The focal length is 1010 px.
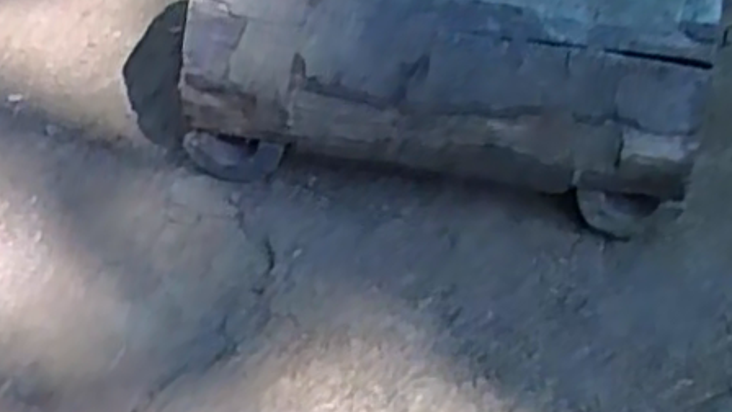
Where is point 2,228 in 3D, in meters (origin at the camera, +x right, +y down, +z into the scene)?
(-0.217, 0.013, 0.609)

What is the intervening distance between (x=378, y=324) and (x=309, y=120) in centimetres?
12.0

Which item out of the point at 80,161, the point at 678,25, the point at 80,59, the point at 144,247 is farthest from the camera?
the point at 80,59

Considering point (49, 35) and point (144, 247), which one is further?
point (49, 35)

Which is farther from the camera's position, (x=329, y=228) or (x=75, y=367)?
(x=329, y=228)

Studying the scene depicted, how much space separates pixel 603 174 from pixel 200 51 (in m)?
0.229

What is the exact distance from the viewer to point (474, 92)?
1.739ft

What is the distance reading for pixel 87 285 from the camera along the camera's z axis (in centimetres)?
56.2

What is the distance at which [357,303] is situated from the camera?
0.539 m

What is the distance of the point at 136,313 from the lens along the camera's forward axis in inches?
21.28

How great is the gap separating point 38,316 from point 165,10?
10.81 inches

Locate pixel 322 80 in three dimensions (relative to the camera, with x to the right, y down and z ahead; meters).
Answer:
(-0.023, -0.067, 0.546)

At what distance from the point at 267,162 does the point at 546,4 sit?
0.613 feet

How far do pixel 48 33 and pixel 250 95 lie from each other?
24.8cm

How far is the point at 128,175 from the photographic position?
628mm

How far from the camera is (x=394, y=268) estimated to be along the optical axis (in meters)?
0.557

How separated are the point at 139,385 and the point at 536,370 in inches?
7.85

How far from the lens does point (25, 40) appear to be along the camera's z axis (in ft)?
2.402

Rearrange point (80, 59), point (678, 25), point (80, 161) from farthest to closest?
point (80, 59)
point (80, 161)
point (678, 25)

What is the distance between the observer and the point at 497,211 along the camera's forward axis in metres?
0.578

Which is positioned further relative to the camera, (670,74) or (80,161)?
(80,161)

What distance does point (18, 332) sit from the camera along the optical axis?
54.2 centimetres

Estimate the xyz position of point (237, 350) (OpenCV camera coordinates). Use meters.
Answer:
(-0.066, 0.074, 0.524)
